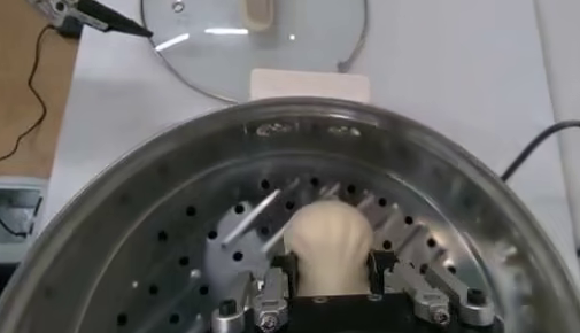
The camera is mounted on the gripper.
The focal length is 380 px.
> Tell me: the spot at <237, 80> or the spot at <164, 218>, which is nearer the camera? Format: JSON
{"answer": "spot at <164, 218>"}
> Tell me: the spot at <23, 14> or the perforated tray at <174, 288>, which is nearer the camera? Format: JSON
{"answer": "perforated tray at <174, 288>"}
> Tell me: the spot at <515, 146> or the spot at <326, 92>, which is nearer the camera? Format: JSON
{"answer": "spot at <326, 92>"}
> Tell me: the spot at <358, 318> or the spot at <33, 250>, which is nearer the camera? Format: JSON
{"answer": "spot at <358, 318>"}
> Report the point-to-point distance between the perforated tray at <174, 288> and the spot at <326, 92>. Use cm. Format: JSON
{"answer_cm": 16.1}
